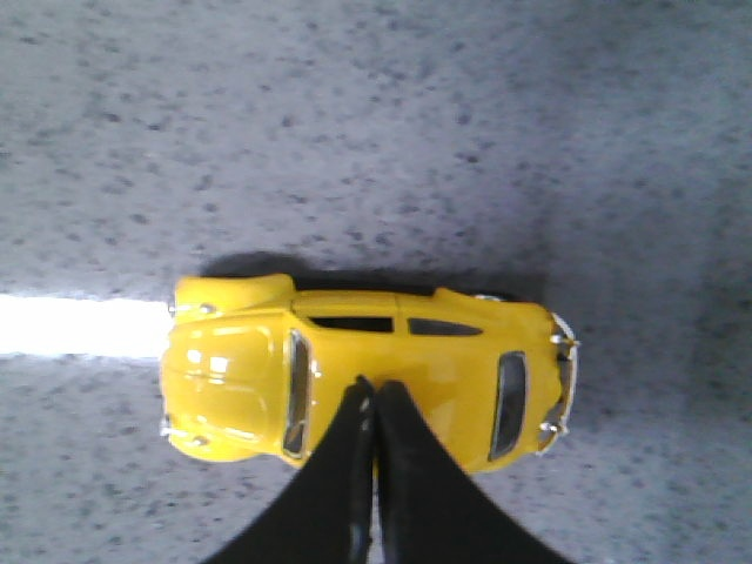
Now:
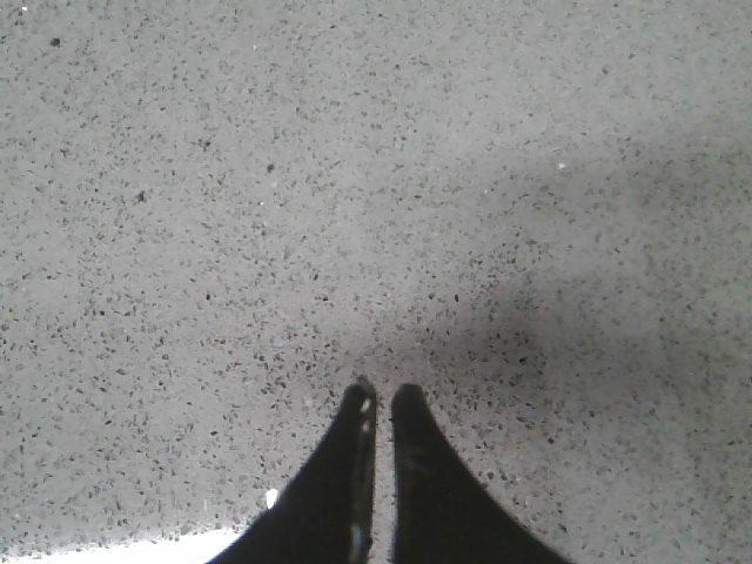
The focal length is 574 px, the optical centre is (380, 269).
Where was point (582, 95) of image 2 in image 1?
out of view
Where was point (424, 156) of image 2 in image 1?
out of view
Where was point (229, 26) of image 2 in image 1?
out of view
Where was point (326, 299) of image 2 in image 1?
[471, 159]
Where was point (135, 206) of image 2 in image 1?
out of view
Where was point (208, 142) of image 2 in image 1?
out of view
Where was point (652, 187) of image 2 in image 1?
out of view
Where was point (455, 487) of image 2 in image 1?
on the gripper
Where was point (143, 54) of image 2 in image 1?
out of view
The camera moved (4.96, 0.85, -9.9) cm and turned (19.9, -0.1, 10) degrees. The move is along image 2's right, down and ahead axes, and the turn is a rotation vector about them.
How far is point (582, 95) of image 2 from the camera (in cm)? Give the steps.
Same point in image 1: out of view, so can't triangulate
Depth ≈ 28.8 cm
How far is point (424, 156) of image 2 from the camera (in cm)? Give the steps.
Same point in image 1: out of view, so can't triangulate
Depth ≈ 27.9 cm
